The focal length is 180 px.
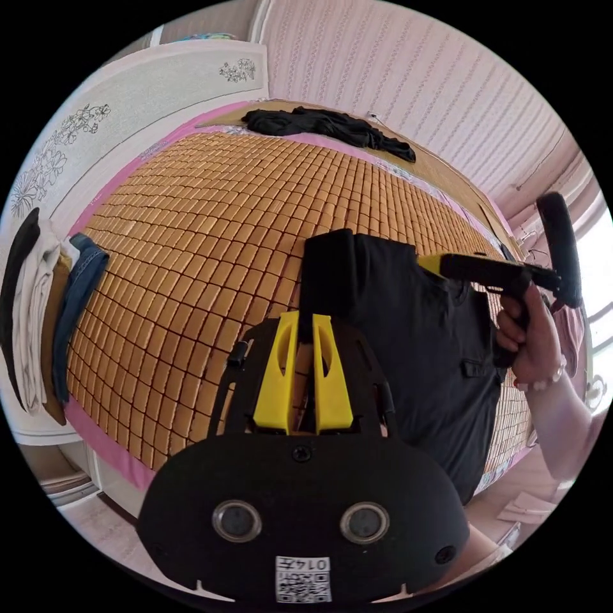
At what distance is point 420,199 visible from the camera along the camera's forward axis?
0.627 m

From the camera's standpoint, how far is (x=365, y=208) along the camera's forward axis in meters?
0.494

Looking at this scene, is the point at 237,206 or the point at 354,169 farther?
the point at 354,169

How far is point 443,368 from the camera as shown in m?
0.373

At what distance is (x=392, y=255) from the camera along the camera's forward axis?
1.456 feet

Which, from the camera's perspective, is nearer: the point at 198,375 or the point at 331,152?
the point at 198,375

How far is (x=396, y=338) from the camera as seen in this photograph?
37.1 centimetres

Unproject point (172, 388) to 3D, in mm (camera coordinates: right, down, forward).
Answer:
(-250, 138, 255)

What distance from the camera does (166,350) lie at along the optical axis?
0.904ft

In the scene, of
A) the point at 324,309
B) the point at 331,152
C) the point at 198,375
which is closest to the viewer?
the point at 198,375

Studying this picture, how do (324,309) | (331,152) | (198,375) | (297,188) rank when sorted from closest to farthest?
(198,375)
(324,309)
(297,188)
(331,152)

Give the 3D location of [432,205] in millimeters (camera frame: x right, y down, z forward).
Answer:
(585, -503, 639)

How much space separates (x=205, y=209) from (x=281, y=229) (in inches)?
9.06

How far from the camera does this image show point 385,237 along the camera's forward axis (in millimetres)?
467

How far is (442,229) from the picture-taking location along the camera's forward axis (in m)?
0.582

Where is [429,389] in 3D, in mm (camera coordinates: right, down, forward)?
(286, 182, 347)

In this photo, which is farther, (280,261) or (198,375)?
(280,261)

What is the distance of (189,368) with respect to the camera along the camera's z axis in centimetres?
27.3

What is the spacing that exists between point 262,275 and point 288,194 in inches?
11.25

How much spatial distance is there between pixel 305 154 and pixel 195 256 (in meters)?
0.614

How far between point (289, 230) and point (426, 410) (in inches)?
21.24

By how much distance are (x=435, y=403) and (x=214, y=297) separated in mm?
551

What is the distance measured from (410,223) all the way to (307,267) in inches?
17.52
